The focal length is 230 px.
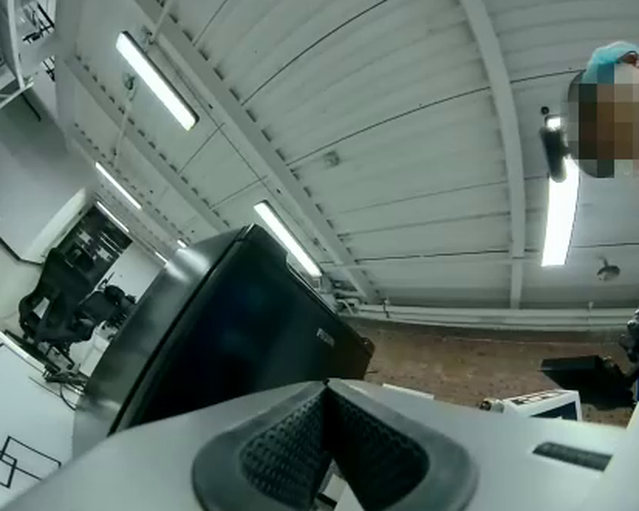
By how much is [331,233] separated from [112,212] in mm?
4767

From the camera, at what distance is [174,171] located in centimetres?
317.2

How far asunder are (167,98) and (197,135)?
780mm

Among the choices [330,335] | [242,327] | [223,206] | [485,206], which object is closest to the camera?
[242,327]

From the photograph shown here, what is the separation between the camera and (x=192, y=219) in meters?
3.990

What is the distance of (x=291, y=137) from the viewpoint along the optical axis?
2045 mm

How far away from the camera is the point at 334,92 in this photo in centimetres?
157.9

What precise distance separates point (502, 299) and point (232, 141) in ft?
12.148

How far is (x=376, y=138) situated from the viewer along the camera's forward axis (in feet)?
5.727

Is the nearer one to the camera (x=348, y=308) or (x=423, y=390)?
(x=423, y=390)

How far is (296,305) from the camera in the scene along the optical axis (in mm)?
346

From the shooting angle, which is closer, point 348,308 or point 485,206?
point 485,206

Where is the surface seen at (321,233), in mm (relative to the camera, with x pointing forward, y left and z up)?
(2721, -18, 264)

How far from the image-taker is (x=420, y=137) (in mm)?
1593

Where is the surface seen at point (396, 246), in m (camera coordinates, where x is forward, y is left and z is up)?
(2.613, -0.890, 0.103)

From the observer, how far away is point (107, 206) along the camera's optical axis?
3.971 m

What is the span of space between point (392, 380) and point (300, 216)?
2315 mm

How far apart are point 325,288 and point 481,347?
2283mm

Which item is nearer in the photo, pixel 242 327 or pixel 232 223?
pixel 242 327

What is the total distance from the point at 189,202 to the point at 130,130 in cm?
141.1

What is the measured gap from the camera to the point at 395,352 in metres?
2.892

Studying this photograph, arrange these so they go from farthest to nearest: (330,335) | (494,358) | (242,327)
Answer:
(494,358) → (330,335) → (242,327)

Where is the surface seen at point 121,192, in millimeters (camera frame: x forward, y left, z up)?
(3940, 4083, 1344)
